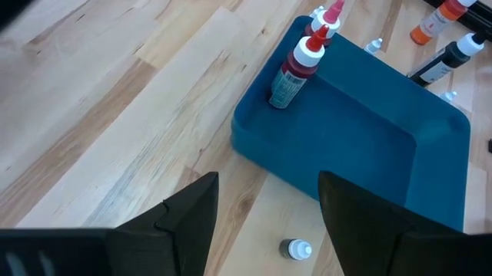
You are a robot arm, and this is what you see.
[request] Scanning the image right to left, which of the small dark bottle @ [453, 56] or the red bottle @ [300, 66] would the arm reach last?
(A) the small dark bottle
(B) the red bottle
[reply] B
[request] A horizontal line sweeps up the photo from the bottom edge. Which of the red bottle @ [300, 66] or the pink bottle @ [327, 16] does it touch first?
(A) the pink bottle
(B) the red bottle
[reply] B
[request] To check whether a tray fits between them, you run a ruler from the small dark bottle @ [453, 56] toward the pink bottle @ [327, 16]. Which way in the picture does it point, right or left?
(A) right
(B) left
[reply] B
[request] Does moving the pink bottle @ [327, 16] leftward, as the camera sees it, eat into the gap between it and the cap @ [469, 46]?
(A) no
(B) yes
[reply] A
[request] If the cap @ [469, 46] and the red bottle @ [300, 66] traded places, would the cap @ [469, 46] end up to the left or right of the red bottle @ [300, 66]?
(A) right
(B) left
[reply] B
